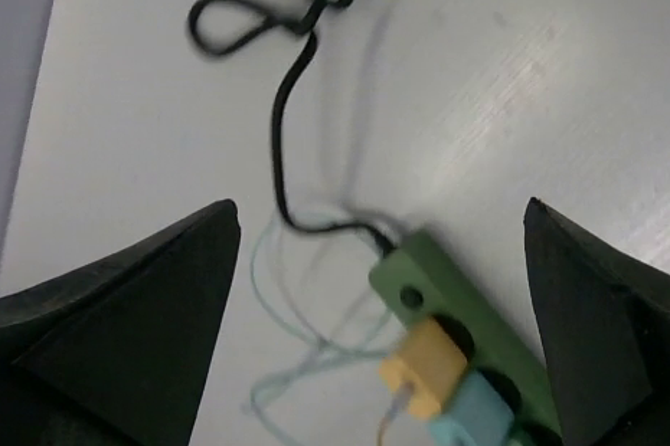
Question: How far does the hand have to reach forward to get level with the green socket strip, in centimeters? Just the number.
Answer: 8.5

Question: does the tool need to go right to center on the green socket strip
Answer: yes

